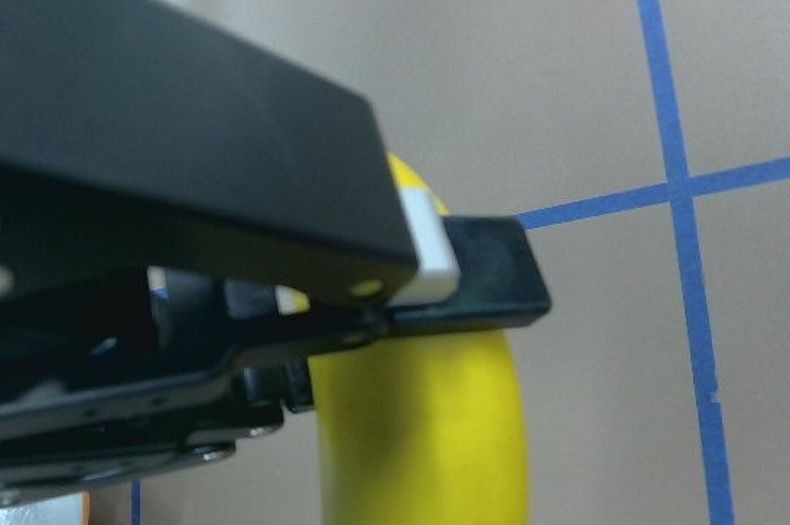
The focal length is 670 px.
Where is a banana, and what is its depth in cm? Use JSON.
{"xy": [423, 455], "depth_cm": 13.4}
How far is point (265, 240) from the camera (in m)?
0.093
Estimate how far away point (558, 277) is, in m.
0.360
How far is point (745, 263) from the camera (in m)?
0.313
